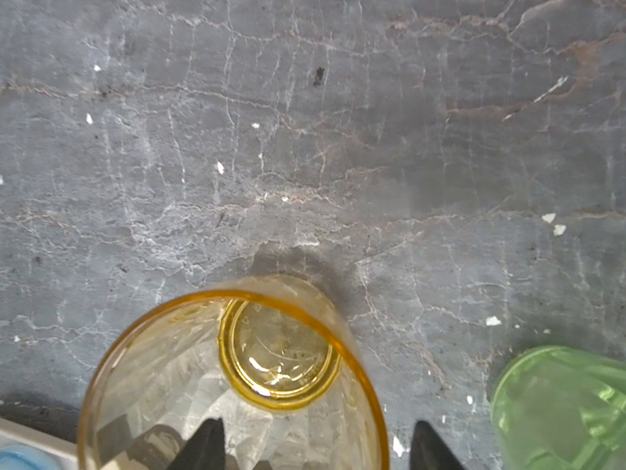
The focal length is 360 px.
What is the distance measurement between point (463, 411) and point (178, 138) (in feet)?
0.633

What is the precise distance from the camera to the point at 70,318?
194 mm

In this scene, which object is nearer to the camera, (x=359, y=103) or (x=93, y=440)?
(x=93, y=440)

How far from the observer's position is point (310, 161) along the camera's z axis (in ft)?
0.591

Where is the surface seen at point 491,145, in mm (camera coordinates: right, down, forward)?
(86, -40, 173)

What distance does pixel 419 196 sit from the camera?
17.7 centimetres

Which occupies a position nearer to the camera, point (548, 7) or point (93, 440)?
point (93, 440)

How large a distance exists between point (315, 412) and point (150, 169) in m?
0.143

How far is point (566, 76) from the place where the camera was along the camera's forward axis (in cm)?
16.9

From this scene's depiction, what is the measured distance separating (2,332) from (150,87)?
0.483 feet

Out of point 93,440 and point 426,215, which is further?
point 426,215

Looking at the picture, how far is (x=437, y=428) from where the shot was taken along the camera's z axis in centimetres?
18.4

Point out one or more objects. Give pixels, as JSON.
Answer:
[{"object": "short amber tumbler", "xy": [157, 387]}]

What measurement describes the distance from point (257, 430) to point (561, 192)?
0.183m

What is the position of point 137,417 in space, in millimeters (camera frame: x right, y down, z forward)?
(-55, 53, 114)

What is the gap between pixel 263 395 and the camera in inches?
7.15

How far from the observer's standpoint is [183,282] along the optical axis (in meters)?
0.189

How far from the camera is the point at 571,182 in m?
0.172
